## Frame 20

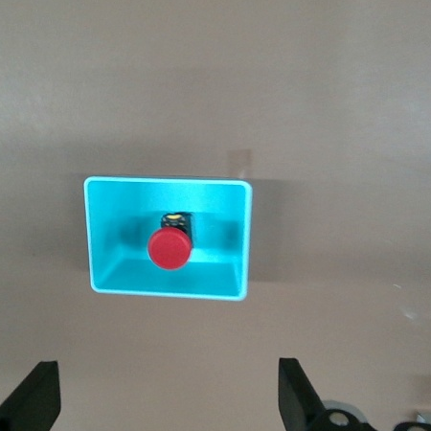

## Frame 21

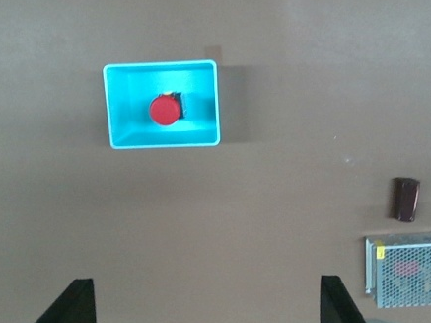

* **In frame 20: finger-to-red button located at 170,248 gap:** 16.4 centimeters
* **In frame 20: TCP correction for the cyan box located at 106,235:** left 7.7 centimeters, up 3.8 centimeters
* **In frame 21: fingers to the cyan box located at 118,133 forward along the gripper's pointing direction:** 35.4 centimeters
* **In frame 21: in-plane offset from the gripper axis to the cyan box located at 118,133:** left 14.5 centimeters, up 4.2 centimeters
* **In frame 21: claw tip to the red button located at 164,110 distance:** 34.2 centimeters
